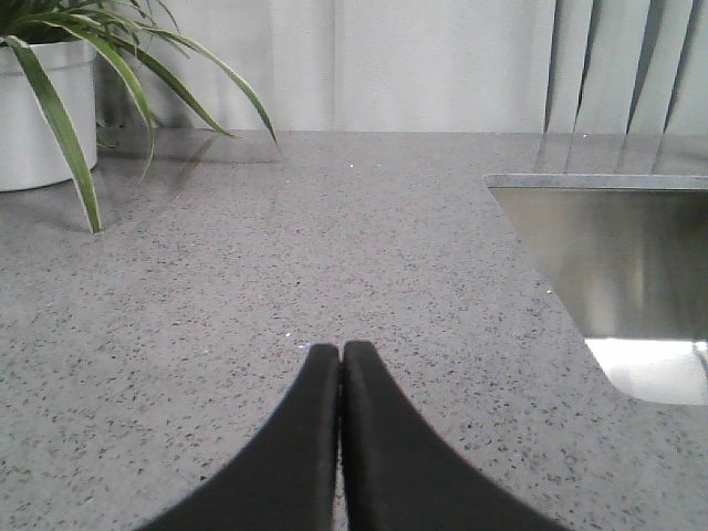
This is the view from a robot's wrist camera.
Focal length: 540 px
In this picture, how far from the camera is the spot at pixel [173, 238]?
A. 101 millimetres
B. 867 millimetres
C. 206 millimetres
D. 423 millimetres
D
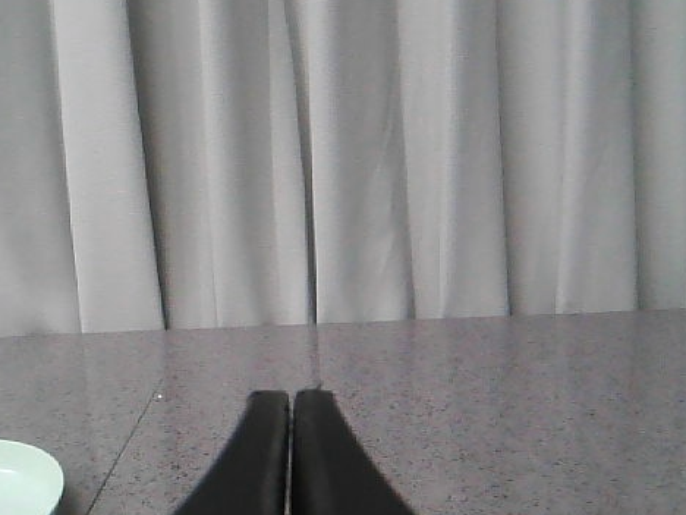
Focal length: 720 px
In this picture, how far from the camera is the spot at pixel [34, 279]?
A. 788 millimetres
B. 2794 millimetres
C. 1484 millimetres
A
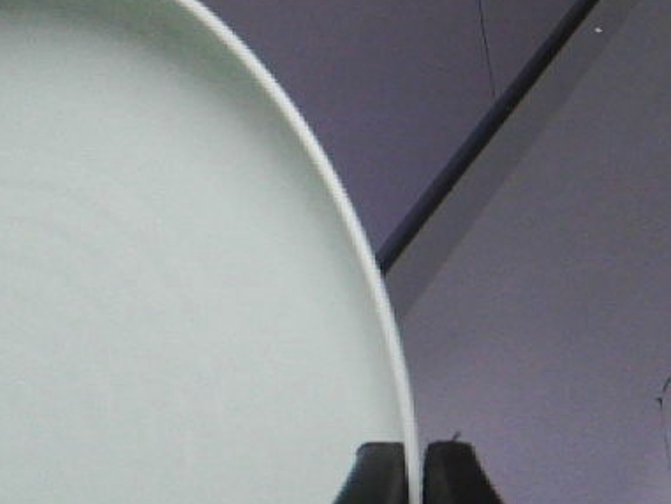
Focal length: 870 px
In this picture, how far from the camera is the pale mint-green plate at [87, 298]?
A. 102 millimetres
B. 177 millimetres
B
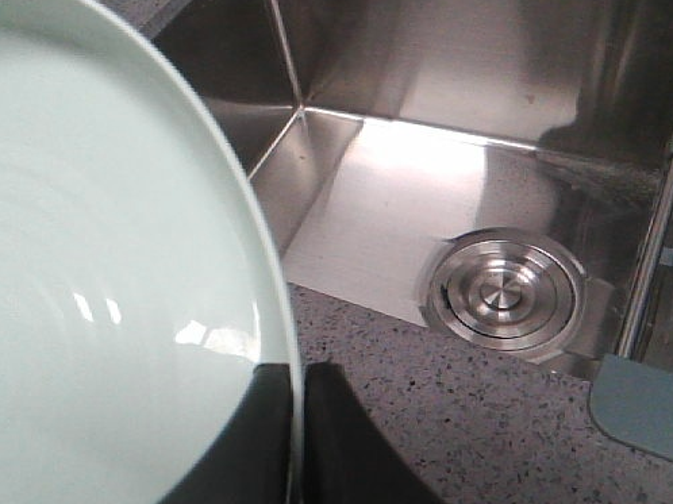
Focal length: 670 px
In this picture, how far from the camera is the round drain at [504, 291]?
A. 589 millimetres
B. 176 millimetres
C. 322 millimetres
A
